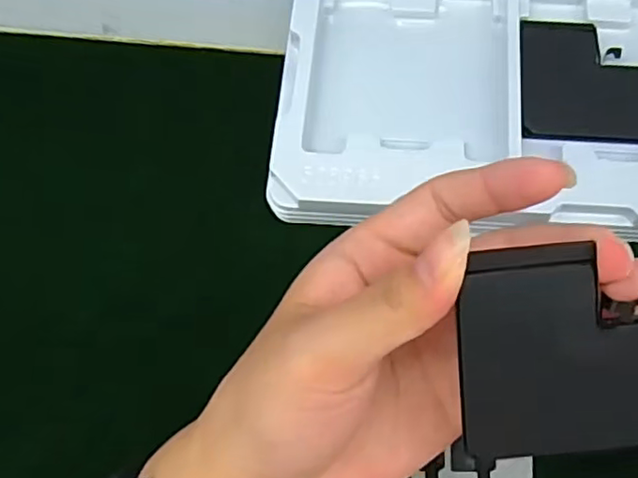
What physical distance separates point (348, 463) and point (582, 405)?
0.07 metres

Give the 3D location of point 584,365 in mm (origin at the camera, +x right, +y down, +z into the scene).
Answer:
(76, 36, 173)

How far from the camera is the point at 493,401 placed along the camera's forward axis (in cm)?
18.0

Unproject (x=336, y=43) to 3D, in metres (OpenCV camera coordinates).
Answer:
(0.009, -0.101, 0.322)

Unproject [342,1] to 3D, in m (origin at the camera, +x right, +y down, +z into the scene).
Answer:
(0.013, -0.125, 0.325)

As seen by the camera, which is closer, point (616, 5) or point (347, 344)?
point (347, 344)

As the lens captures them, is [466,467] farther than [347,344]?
Yes

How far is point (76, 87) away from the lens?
358mm

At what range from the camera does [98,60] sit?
1.186 feet

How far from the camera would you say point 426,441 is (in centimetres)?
20.5

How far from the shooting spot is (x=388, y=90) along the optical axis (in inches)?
12.23

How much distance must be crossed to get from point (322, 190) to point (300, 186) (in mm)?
10

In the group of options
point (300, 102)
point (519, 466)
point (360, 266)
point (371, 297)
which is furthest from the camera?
point (300, 102)

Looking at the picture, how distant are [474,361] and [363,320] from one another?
0.03 meters

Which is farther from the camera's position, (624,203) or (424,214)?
(624,203)

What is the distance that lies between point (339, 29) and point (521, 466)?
228 mm

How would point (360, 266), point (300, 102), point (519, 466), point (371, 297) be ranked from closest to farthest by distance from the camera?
point (371, 297), point (360, 266), point (519, 466), point (300, 102)

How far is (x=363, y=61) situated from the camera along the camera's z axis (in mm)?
318

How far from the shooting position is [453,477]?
0.869ft

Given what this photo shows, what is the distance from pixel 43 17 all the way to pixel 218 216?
150mm

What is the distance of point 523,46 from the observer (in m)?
0.30

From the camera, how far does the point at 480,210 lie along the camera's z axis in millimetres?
183

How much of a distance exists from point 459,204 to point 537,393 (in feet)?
0.20
